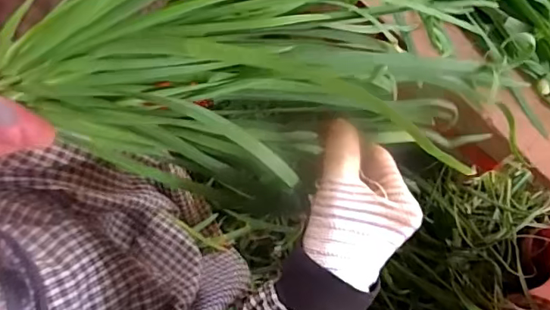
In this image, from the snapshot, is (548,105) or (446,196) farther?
(446,196)

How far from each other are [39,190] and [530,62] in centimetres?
42.1

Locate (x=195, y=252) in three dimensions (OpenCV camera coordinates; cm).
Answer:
(-7.4, 9.5, 51.3)

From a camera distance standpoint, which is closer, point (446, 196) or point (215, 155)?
point (215, 155)

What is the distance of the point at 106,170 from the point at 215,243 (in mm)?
203

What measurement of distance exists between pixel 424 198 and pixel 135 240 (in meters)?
0.41

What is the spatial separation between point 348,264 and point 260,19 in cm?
16.5

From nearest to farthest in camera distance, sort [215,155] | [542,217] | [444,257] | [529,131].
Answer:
[215,155] → [529,131] → [444,257] → [542,217]

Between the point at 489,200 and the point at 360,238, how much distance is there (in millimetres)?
522

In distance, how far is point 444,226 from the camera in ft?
2.35

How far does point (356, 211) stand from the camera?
32.2 centimetres

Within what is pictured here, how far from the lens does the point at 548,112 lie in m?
0.43

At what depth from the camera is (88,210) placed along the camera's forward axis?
43.8 centimetres

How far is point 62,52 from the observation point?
330mm

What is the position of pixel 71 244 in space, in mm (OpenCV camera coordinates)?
(-136, 61, 370)

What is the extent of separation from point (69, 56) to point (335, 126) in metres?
0.17

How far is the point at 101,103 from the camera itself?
1.138 ft

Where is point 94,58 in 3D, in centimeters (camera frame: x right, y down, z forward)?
(-11.0, -6.0, 33.4)

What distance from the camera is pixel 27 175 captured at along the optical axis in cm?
42.0

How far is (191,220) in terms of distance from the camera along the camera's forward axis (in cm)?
60.5

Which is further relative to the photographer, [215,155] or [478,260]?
[478,260]

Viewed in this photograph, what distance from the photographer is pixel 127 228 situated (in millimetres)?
519

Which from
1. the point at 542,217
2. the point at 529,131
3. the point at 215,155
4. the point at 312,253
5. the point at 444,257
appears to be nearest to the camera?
the point at 312,253
